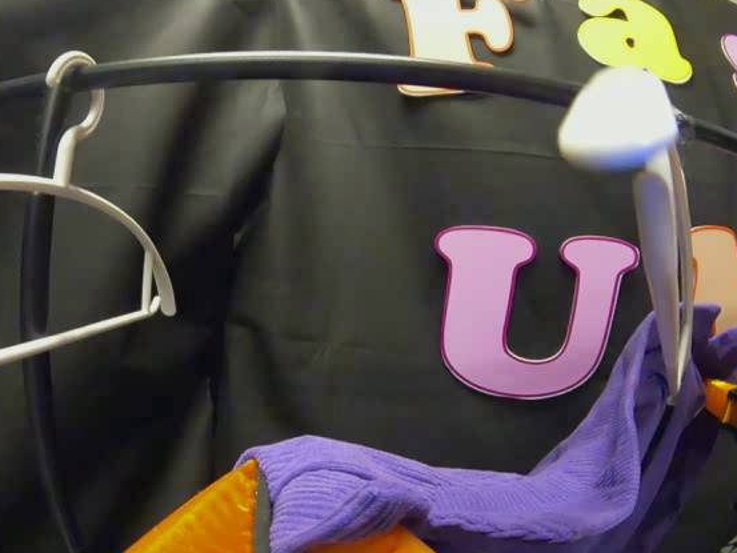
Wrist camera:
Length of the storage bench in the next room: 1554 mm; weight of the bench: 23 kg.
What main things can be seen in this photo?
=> Rail, hangers, garment, cut-out letters, dark backdrop, orange gripper parts
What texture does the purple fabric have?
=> Ribbed
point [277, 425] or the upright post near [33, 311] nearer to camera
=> upright post near [33, 311]
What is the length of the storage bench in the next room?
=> The storage bench is 1554 mm long.
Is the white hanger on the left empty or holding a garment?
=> Empty
